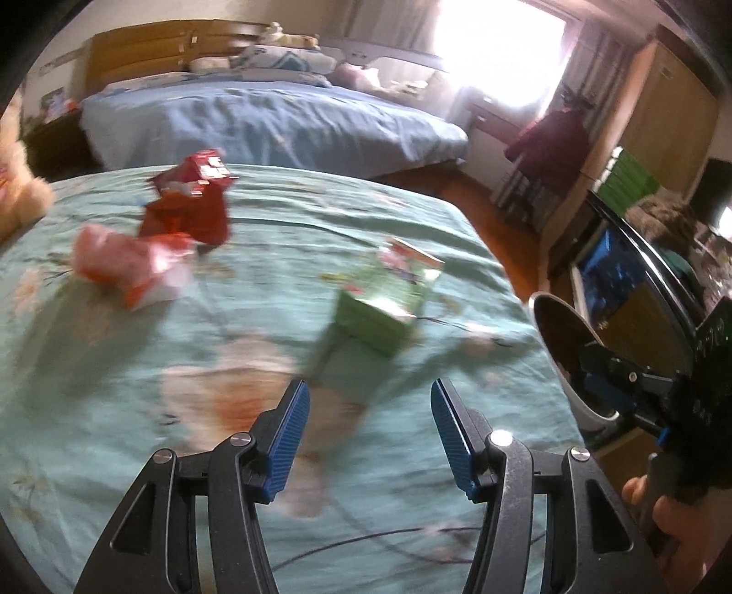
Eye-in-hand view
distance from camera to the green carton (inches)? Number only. 7.0
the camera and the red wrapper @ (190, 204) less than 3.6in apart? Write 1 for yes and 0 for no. 0
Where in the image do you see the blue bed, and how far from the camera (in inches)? (266, 123), 16.3in
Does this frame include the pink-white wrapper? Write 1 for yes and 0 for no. 1
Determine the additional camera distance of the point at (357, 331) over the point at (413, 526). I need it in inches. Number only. 2.6
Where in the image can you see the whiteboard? no whiteboard in this image
